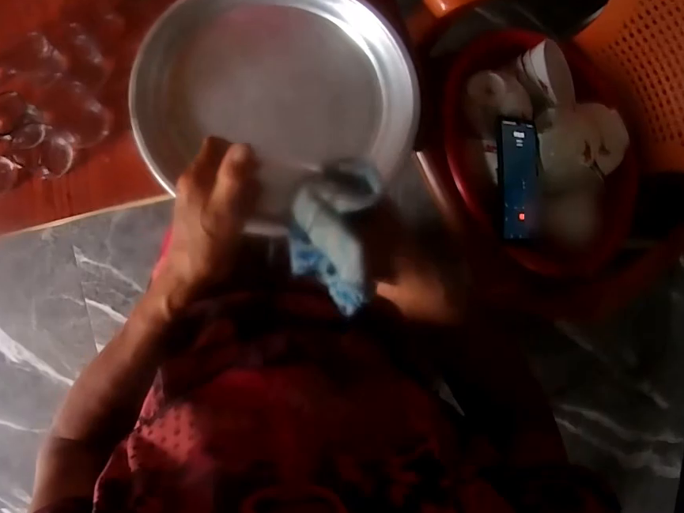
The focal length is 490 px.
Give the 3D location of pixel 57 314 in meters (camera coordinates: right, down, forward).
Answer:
(-0.598, 0.117, 0.898)

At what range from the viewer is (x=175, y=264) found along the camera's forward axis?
1.117 ft

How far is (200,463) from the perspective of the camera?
26.6 centimetres

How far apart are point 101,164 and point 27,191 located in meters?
0.094

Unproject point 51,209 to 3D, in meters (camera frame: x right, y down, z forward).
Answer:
(-0.325, -0.060, 0.482)

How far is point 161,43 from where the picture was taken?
1.655ft

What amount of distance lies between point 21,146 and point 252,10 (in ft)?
1.050

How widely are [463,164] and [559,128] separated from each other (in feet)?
0.522

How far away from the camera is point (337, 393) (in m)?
0.318

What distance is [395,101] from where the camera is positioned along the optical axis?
0.528 m

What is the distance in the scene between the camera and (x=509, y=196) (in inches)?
23.57

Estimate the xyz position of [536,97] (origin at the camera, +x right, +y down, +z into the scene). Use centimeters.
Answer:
(28.4, -22.1, 62.2)

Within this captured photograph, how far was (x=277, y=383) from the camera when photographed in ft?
1.072

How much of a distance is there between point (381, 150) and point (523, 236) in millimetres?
240

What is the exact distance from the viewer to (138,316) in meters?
0.346

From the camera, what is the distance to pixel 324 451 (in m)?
0.265
